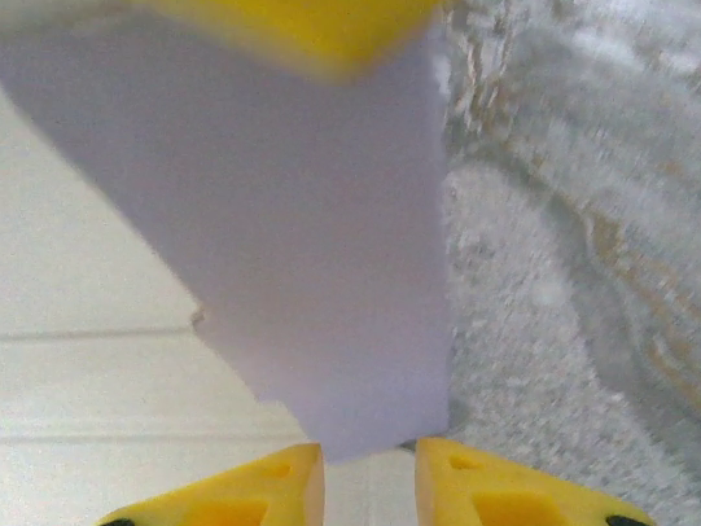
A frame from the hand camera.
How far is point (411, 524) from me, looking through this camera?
About 140 millimetres

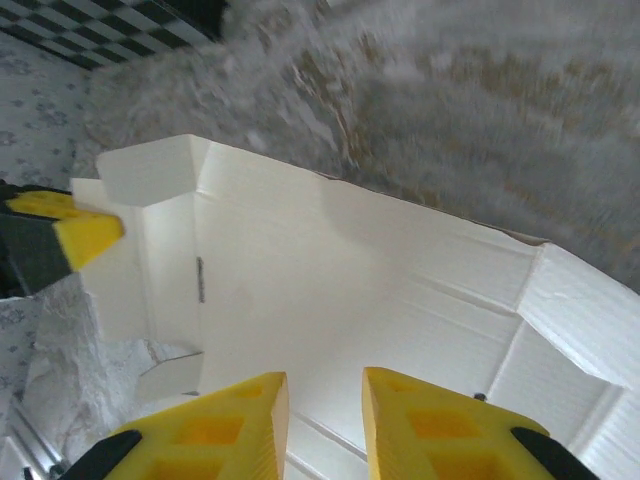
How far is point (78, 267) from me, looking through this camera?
About 247 millimetres

